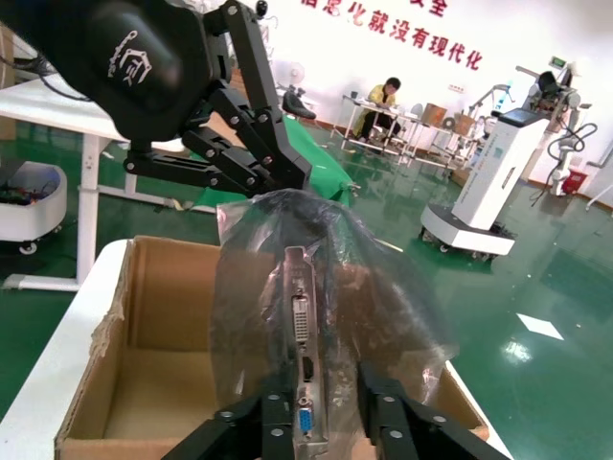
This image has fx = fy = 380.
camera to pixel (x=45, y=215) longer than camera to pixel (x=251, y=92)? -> Yes.
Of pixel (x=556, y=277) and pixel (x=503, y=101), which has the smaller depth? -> Pixel (x=556, y=277).
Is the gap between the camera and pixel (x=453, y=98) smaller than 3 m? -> No.
